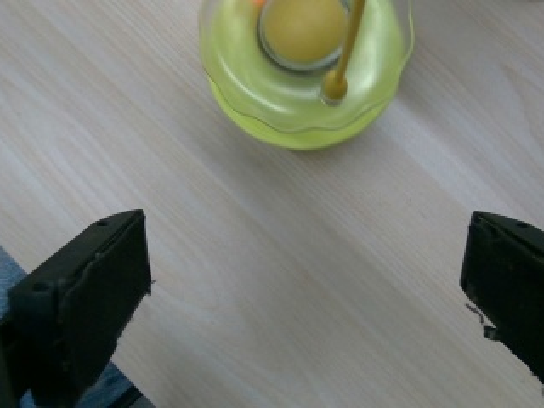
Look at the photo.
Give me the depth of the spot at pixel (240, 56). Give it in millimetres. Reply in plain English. Around 145 millimeters.
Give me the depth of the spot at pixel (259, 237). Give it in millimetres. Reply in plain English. Around 194 millimeters.
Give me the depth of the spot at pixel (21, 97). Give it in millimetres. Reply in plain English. Around 203 millimeters.
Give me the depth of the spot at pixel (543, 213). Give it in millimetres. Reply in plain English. Around 188 millimeters.
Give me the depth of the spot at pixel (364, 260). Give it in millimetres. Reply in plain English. Around 191 millimeters.
